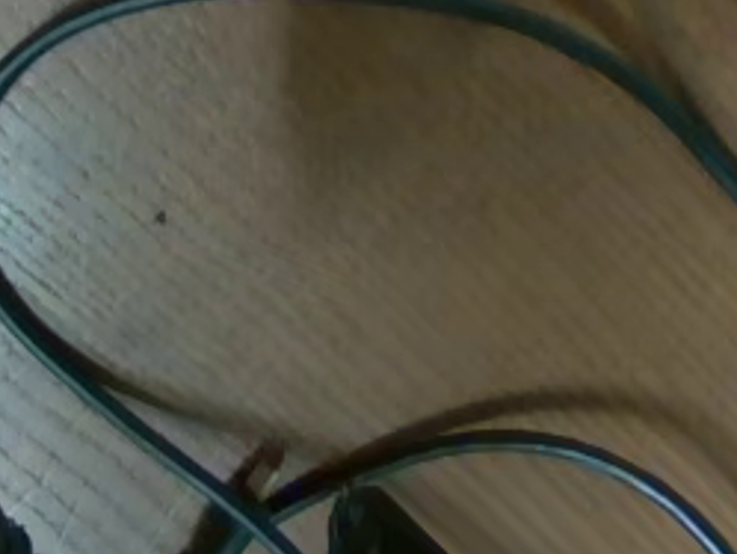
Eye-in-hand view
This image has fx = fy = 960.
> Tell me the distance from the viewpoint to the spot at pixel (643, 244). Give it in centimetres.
21.7 cm
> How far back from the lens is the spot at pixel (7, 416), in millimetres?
199 mm
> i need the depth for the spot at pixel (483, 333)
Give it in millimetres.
215 mm
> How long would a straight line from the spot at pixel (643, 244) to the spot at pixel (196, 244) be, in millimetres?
93 mm
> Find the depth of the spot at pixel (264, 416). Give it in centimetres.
21.1 cm
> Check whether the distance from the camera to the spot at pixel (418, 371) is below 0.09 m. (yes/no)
No
